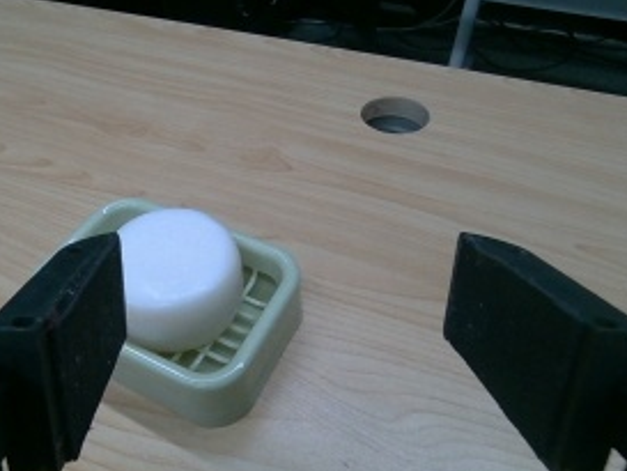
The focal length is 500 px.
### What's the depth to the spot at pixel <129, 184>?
32.7 cm.

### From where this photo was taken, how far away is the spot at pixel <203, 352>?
22.0 cm.

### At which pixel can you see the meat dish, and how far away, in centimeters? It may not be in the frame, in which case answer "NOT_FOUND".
NOT_FOUND

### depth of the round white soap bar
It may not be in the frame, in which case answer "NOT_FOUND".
20.7 cm.

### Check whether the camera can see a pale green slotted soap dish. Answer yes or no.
Yes.

